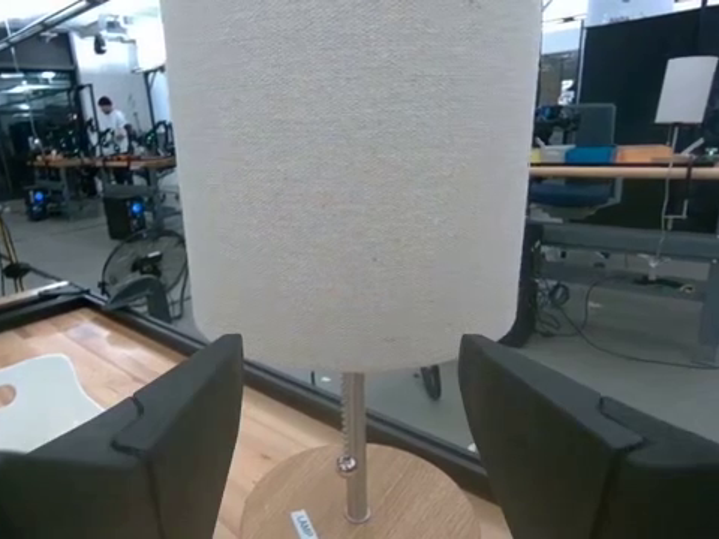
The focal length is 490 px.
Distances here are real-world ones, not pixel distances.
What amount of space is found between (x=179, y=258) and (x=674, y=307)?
2662 mm

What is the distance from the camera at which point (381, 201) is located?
0.597 ft

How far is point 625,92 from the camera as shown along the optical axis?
2748mm

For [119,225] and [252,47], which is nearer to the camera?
[252,47]

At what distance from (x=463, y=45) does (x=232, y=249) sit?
11.3cm

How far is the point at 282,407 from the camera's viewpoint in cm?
45.7

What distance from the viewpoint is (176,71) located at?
0.578 ft

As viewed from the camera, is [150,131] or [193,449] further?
[150,131]

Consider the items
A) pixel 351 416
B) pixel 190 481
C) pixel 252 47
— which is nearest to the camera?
pixel 190 481

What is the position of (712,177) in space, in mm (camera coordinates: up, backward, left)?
(316, -1774, -1203)

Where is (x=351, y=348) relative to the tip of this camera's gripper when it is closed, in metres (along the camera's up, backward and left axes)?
(-0.012, -0.085, 0.003)

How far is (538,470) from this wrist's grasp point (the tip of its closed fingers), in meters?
0.04

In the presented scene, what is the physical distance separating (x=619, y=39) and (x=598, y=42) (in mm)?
98

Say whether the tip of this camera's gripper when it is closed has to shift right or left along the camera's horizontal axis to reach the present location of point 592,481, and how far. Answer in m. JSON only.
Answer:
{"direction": "right", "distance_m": 0.032}

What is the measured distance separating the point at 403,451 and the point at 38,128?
5.22 metres

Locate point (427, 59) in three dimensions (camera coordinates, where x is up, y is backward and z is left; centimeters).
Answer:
(7.3, -17.1, -2.3)

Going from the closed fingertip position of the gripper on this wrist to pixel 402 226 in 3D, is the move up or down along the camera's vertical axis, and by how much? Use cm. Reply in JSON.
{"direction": "up", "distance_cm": 3.5}

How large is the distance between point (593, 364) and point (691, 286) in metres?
0.97

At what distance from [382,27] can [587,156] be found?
2.25 m

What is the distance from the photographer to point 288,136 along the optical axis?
175 mm

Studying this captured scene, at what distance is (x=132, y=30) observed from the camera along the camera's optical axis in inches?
180.58

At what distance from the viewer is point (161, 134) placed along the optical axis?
14.235 feet

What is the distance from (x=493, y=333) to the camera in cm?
20.8

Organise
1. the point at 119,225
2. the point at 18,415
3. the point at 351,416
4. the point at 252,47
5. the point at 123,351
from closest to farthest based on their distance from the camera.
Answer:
the point at 252,47 → the point at 351,416 → the point at 18,415 → the point at 123,351 → the point at 119,225

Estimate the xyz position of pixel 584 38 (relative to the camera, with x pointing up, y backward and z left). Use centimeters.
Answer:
(128.0, -279.8, -123.8)

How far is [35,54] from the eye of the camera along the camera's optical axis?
4.23m

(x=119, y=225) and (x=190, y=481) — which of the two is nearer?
(x=190, y=481)
